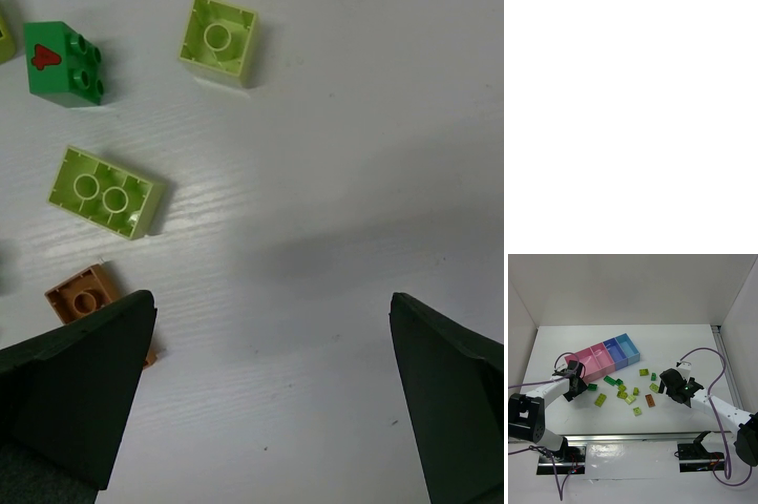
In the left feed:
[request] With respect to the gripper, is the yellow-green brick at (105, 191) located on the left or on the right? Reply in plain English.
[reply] Should be left.
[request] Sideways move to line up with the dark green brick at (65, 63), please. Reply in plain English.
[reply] 3.8 inches to the left, approximately.
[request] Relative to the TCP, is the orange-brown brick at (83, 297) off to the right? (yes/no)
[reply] no
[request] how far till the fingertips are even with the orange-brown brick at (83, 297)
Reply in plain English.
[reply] About 1.7 inches, forward only.
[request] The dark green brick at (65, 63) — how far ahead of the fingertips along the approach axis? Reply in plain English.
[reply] About 4.2 inches.
